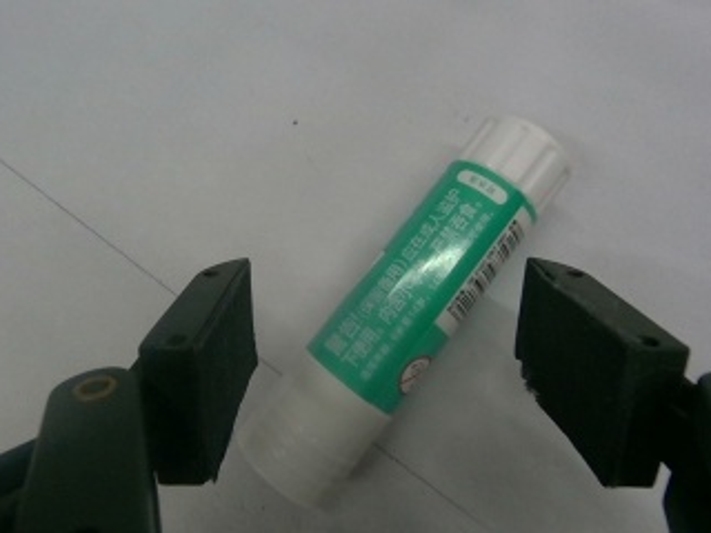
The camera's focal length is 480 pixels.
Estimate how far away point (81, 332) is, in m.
0.14
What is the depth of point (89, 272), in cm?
14.0
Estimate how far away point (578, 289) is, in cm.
8.2
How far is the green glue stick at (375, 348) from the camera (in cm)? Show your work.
Actual size ~ 9.5 cm
Opposite edges: (269, 483), (545, 134)
Apparent size = sqrt((545 - 269)**2 + (483 - 134)**2) = 445 px
Depth = focal length * actual size / apparent size = 480 * 9.5 / 445 = 10.2 cm
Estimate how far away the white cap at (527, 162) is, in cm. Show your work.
Actual size ~ 2.2 cm
Opposite edges: (481, 129), (560, 186)
Apparent size = sqrt((560 - 481)**2 + (186 - 129)**2) = 97 px
Depth = focal length * actual size / apparent size = 480 * 2.2 / 97 = 10.9 cm
